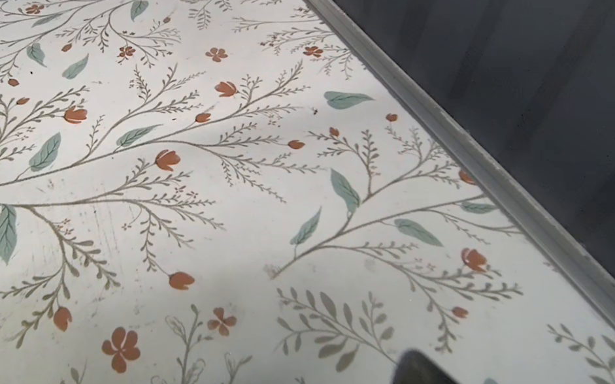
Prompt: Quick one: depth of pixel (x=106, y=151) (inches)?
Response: 9.7

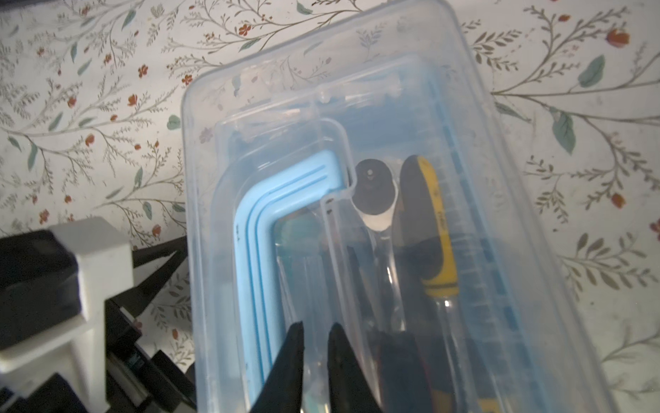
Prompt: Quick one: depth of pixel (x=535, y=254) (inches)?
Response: 7.6

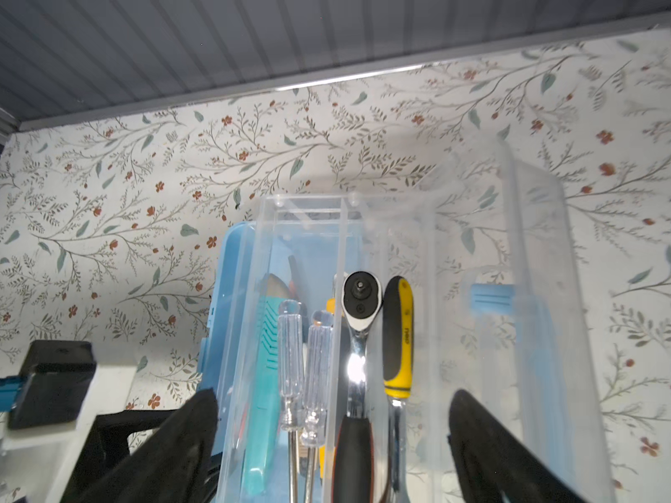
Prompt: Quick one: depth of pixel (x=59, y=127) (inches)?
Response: 21.1

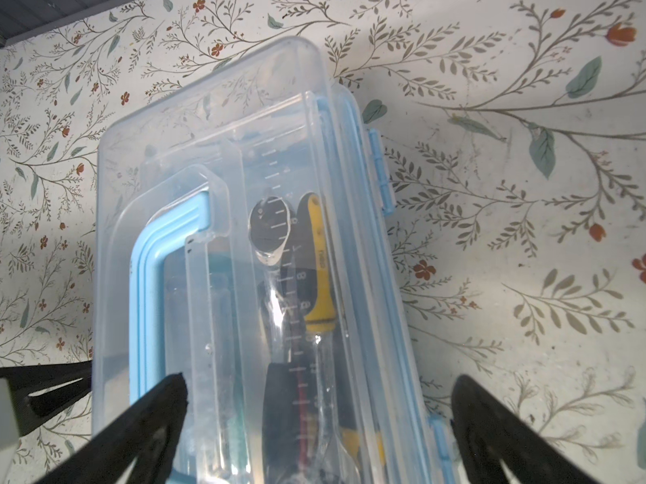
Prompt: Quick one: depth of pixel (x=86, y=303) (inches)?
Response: 12.5

